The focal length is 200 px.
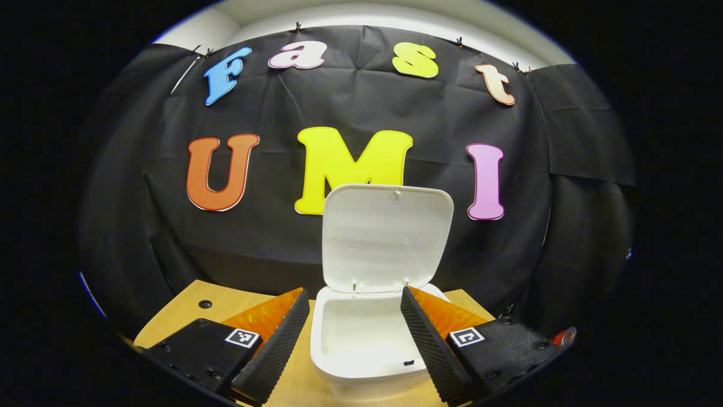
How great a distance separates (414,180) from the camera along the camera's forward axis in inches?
23.32

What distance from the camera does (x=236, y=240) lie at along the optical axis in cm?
57.1

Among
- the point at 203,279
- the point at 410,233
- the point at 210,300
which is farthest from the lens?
the point at 203,279

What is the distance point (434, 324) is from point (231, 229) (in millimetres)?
697

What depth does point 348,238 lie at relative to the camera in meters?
0.260

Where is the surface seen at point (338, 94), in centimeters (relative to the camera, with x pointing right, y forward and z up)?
(-7.8, 55.8, 42.2)

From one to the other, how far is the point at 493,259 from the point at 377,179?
63.4cm

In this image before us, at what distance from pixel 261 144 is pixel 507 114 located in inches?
39.42

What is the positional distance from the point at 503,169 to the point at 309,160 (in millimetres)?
727

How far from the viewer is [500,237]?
25.51 inches

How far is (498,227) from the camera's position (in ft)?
2.100

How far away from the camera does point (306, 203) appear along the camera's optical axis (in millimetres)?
581

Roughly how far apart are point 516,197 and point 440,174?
16.08 inches

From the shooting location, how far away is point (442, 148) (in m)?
0.585

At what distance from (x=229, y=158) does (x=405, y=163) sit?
1.980 ft

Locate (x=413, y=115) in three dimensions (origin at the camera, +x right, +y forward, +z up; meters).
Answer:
(0.176, 0.576, 0.342)

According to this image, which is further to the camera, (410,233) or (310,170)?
(310,170)

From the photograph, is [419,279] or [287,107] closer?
[419,279]

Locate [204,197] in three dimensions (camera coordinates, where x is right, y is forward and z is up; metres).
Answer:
(-0.581, 0.542, 0.034)

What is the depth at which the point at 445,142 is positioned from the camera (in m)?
0.584

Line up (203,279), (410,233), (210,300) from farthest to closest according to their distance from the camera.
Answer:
(203,279) → (210,300) → (410,233)

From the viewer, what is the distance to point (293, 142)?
1.833 feet
